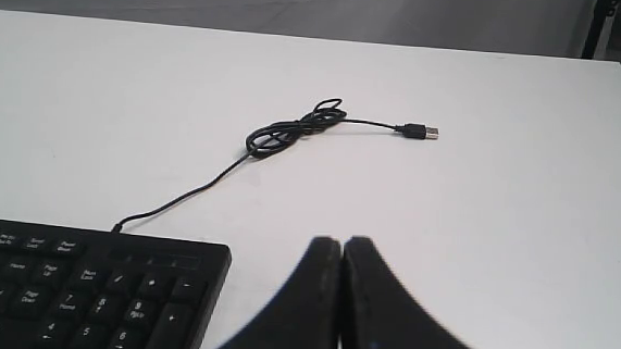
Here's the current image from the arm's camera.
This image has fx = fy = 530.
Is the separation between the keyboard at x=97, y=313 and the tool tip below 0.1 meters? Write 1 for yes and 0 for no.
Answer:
0
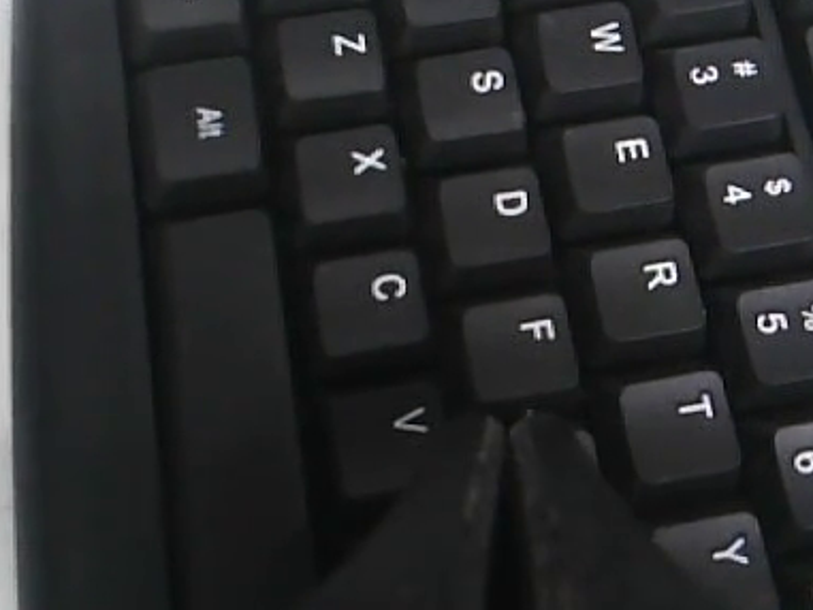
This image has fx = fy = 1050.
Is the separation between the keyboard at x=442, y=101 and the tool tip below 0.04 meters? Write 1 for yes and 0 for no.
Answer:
0
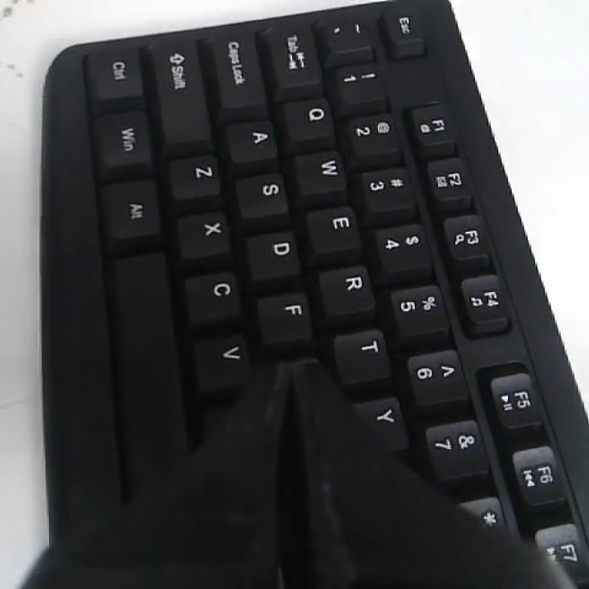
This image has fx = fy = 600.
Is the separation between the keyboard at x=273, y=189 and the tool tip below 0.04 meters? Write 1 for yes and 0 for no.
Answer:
0
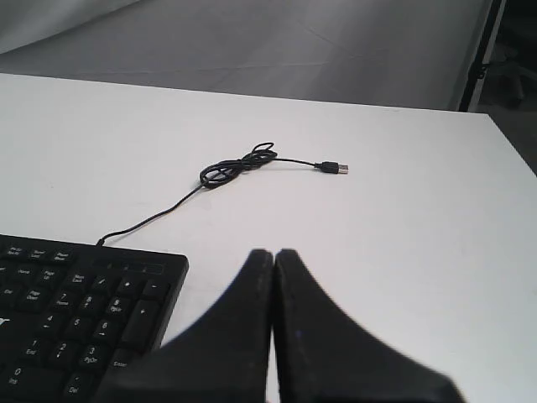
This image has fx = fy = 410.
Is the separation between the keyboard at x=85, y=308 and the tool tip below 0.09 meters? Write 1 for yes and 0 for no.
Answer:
0
